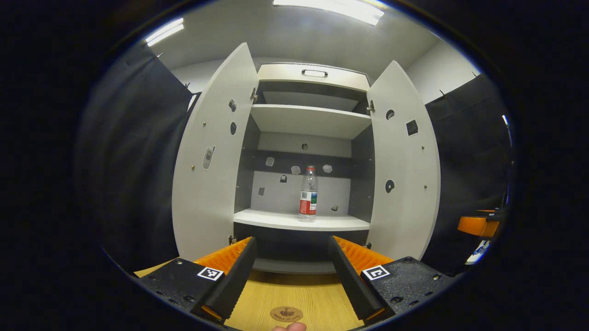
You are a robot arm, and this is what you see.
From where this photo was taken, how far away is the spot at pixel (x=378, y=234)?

Roughly 35.1cm.

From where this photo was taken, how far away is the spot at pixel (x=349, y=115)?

Roughly 48.9cm.

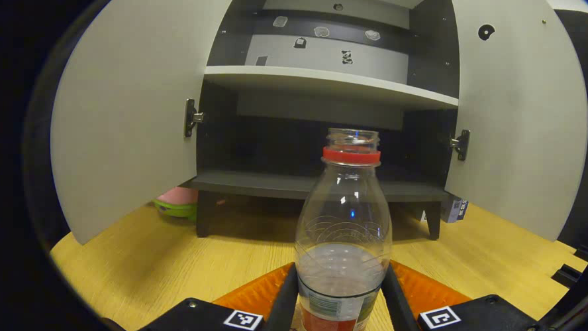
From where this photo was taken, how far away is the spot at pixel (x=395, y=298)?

Roughly 8.5cm.

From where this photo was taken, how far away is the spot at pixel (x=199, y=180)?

Roughly 32.4cm.

